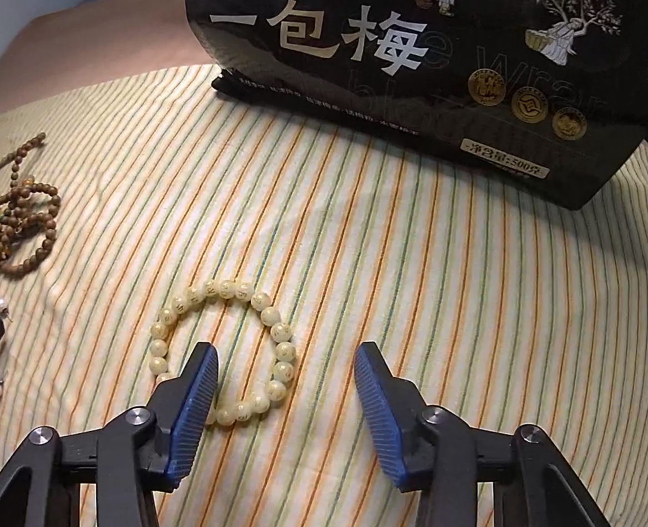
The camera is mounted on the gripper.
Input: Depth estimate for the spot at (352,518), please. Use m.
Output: 0.10
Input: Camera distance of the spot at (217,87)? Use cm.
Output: 19
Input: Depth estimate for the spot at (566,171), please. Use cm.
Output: 13
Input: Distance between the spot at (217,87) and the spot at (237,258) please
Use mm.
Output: 121
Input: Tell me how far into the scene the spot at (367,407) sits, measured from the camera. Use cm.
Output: 10
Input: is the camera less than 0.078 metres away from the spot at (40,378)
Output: Nope.
